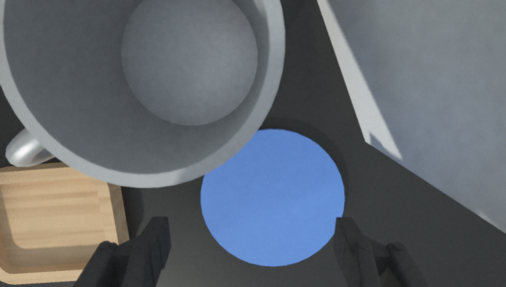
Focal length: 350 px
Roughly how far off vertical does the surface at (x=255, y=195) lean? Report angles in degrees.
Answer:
roughly 90°
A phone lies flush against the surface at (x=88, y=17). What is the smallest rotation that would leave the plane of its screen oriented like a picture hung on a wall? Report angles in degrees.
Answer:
roughly 5°
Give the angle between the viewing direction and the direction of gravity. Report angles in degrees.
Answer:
roughly 11°
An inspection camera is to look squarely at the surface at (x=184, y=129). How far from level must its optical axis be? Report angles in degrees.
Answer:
roughly 6°
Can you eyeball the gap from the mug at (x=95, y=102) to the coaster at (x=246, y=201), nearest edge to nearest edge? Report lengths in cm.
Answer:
roughly 1.0 cm
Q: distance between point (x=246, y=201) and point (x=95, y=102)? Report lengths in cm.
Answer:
roughly 10.0 cm
